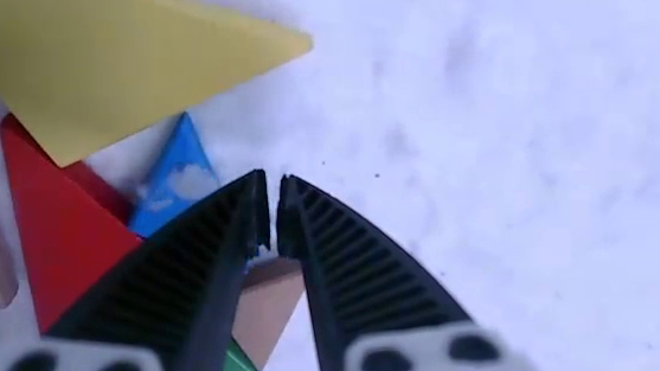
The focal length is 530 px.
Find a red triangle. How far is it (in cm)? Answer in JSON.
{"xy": [75, 238], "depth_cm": 14.2}
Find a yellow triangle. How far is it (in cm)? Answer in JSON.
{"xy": [93, 55], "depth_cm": 11.6}
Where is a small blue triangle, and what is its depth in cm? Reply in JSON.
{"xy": [183, 178], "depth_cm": 13.1}
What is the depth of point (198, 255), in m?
0.101
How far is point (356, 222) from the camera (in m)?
0.110
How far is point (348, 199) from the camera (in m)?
0.143
